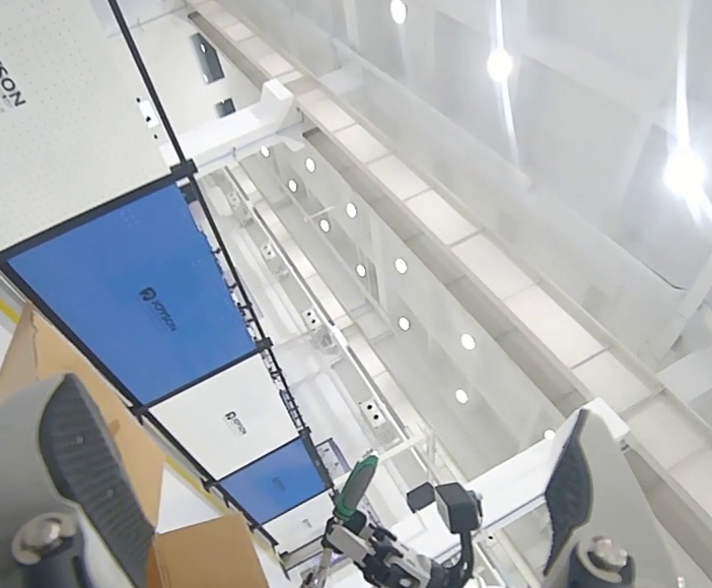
Input: The surface at (x=153, y=220) to the surface at (x=74, y=137), how far (meters)?
Output: 0.54 meters
Input: Measure the straight-line distance from the surface at (x=200, y=150) to the surface at (x=130, y=142). In meters, please.
Output: 5.03 meters
Input: Checking: how far is the surface at (x=4, y=124) from the surface at (x=164, y=394) (meters)?
Output: 2.02 meters
